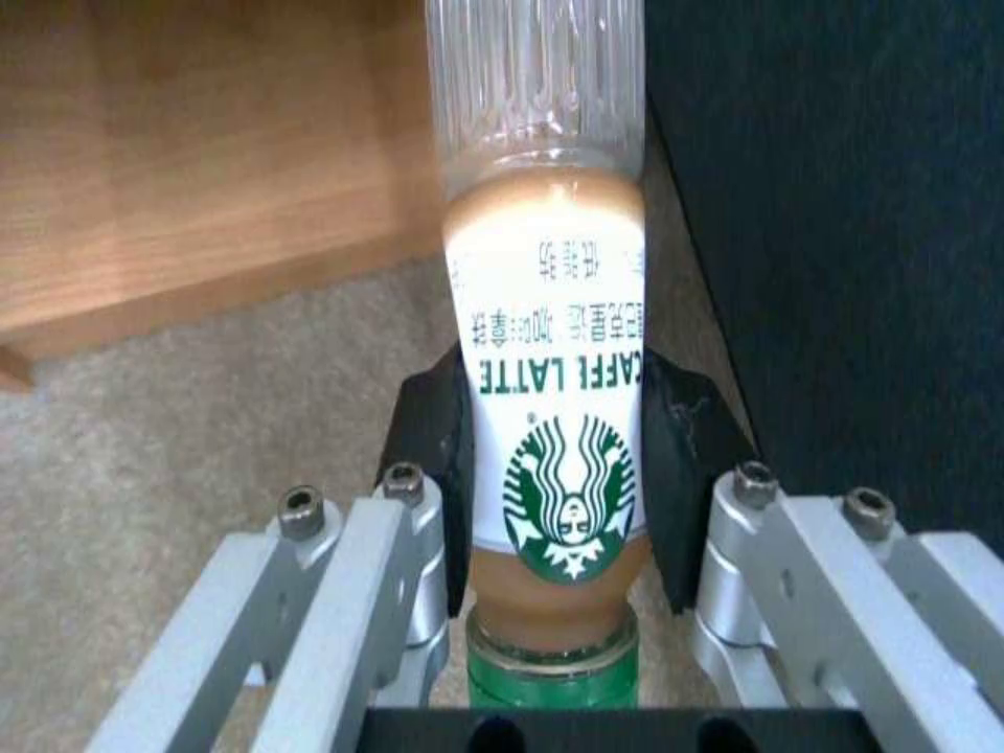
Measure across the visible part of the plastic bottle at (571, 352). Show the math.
Real size ≈ 3.9 cm
Edge pixels: (463, 353), (641, 352)
Apparent size = sqrt((641 - 463)^2 + (353 - 352)^2) = 178 px
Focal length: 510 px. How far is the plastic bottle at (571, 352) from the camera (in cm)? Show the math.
Depth = focal length * real size / apparent size = 510 * 3.9 / 178 = 11.2 cm
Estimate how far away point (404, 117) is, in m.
0.40
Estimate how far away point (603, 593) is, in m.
0.11
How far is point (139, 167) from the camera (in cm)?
35.1
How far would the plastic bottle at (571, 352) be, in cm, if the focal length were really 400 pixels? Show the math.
Depth = focal length * real size / apparent size = 400 * 3.9 / 178 = 8.8 cm
